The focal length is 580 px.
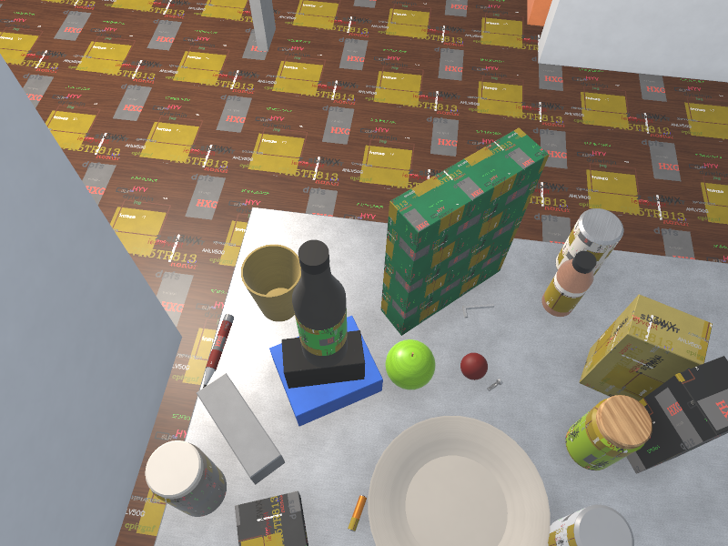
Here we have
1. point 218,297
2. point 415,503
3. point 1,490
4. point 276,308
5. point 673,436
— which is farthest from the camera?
point 218,297

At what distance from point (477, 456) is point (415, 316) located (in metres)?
0.214

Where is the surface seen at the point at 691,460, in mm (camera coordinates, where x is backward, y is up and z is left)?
(-801, -261, -454)

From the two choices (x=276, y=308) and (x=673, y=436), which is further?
(x=276, y=308)

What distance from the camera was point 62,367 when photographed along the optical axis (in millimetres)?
1044

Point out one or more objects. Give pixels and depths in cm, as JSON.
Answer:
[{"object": "box", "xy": [318, 375], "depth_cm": 76.5}, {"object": "ball", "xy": [474, 366], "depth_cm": 82.7}, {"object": "jar", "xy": [609, 432], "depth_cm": 68.9}, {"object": "can", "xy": [592, 237], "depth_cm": 84.1}]

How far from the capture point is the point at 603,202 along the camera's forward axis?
188.3 centimetres

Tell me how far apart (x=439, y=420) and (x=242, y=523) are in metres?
0.291

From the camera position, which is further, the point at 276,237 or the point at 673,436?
the point at 276,237

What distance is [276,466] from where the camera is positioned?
0.777 meters

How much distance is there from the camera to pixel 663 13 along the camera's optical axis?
197.0cm

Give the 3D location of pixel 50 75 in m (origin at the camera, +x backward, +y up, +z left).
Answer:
(-2.153, 0.738, 1.169)

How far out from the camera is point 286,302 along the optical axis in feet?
2.745

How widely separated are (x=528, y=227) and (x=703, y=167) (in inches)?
26.89

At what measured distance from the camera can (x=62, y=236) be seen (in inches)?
39.15

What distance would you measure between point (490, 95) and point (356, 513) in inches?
68.75

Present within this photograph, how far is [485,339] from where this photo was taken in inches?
35.02

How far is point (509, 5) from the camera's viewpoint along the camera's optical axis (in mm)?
2392
